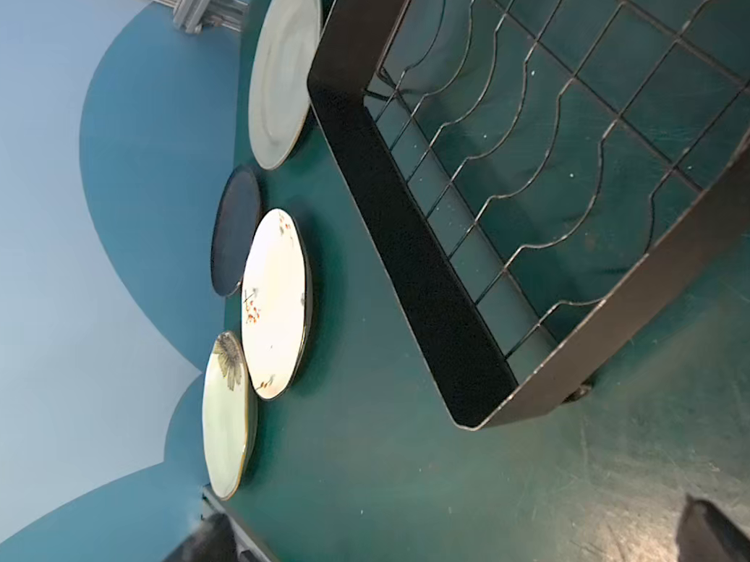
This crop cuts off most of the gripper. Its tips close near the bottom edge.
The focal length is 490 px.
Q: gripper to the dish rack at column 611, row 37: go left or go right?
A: right
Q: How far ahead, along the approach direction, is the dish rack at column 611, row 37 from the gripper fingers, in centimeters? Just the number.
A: 20.3
